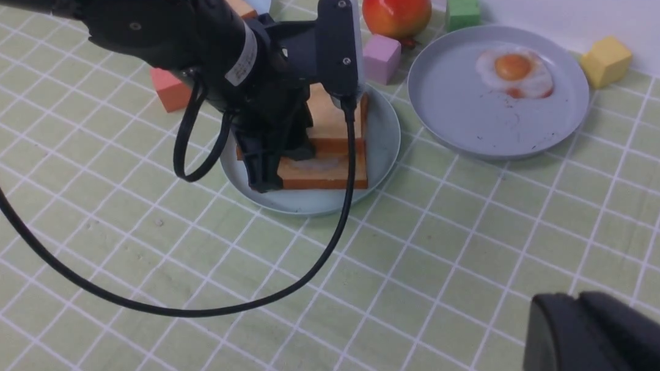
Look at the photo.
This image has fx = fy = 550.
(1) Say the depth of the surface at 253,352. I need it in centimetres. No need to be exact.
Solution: Close to 47 centimetres.
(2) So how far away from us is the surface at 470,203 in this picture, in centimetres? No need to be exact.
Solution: About 53 centimetres.
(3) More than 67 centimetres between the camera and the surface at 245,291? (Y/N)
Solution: N
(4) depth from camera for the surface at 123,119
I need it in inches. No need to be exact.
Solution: Around 25 inches.
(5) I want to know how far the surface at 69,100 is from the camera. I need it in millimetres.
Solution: I'd say 666 millimetres.
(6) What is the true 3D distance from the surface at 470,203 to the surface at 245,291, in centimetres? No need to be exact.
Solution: About 23 centimetres, straight-line.
